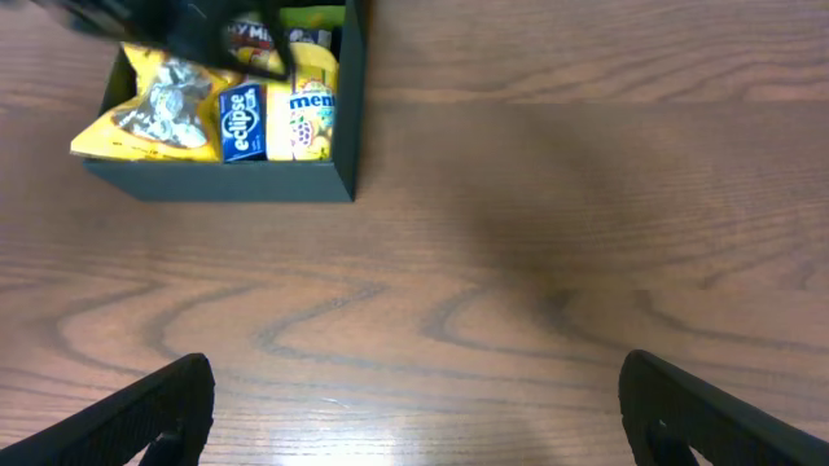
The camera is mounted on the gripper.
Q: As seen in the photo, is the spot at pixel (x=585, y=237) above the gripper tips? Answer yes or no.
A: yes
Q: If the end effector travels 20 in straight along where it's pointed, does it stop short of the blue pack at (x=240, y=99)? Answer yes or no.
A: no
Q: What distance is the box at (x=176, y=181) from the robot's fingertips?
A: 0.327 m
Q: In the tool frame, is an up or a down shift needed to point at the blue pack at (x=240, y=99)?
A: up
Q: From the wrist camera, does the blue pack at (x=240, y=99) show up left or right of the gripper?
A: left
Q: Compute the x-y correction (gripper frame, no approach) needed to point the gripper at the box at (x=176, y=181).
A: left by 0.196 m and down by 0.036 m
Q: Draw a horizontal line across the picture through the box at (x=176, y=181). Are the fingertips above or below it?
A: below
